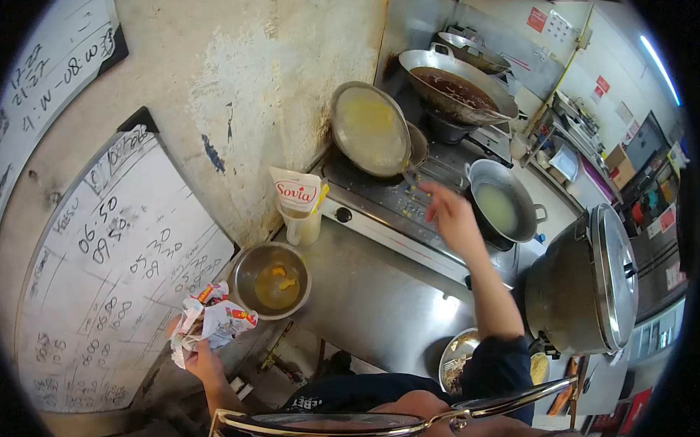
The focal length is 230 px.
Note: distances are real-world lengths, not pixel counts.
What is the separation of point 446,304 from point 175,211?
2.302 feet

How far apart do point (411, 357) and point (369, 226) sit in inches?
15.78

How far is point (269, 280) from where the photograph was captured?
59.9cm

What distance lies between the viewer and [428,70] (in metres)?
0.87

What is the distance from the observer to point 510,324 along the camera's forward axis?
27.2cm

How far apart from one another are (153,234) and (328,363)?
3.968 feet

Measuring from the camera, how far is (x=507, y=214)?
578 millimetres

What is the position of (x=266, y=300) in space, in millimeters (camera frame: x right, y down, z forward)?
(-221, 219, 569)

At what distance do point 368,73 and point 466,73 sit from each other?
628 mm

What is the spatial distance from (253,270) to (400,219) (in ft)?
1.41

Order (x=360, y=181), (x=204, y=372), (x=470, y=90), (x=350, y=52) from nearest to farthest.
(x=204, y=372) → (x=350, y=52) → (x=360, y=181) → (x=470, y=90)

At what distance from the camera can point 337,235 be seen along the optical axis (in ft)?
2.30

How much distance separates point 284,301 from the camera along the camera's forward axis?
0.57 m

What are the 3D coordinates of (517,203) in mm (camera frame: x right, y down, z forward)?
(537, -50, 608)

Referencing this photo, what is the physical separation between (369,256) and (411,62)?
832mm

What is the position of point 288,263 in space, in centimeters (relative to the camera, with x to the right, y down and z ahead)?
(-17.2, 12.7, 62.7)

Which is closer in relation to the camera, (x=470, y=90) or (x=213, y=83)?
(x=213, y=83)

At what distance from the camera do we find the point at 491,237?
601 millimetres

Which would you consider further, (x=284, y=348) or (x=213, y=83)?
(x=284, y=348)

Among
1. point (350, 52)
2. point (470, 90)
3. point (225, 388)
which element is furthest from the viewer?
point (470, 90)

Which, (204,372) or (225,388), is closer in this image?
(204,372)

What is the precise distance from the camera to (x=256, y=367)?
3.364 ft

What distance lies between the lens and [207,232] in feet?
1.18
